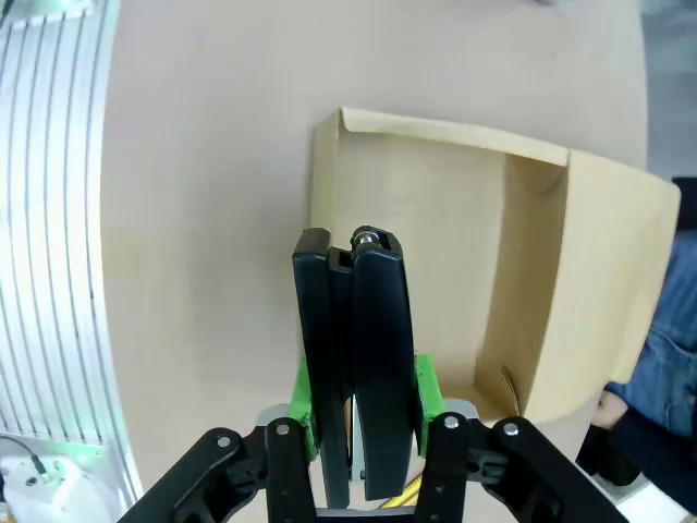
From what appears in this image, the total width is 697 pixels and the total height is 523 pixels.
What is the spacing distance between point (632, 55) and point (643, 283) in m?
0.297

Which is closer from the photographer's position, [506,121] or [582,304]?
[582,304]

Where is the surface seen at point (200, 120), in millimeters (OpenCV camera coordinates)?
(-114, -115, 275)

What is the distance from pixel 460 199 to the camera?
340 millimetres

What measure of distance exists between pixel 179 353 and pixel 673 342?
0.659m

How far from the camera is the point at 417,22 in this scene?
0.970 feet

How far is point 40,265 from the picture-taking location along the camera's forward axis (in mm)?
374

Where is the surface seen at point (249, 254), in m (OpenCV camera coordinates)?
(-0.078, -0.012, 0.306)

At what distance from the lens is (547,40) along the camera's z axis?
0.327 metres

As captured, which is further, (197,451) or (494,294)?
(494,294)

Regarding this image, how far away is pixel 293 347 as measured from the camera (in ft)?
1.089

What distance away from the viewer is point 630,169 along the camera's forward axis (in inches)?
11.02

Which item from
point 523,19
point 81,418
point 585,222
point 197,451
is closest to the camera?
point 197,451

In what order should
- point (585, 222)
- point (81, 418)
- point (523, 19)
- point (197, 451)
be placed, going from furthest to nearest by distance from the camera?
point (81, 418), point (523, 19), point (585, 222), point (197, 451)

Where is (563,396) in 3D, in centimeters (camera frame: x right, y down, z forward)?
(20.2, 11.8, 31.9)

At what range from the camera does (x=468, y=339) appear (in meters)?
0.374

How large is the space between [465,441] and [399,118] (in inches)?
7.52

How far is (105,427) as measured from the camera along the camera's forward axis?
431 mm

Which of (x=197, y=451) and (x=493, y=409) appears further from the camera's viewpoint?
(x=493, y=409)

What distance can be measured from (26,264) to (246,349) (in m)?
0.320

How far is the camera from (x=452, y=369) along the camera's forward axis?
0.378 m

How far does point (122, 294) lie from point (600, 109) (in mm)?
521

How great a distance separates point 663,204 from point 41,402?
0.798 m
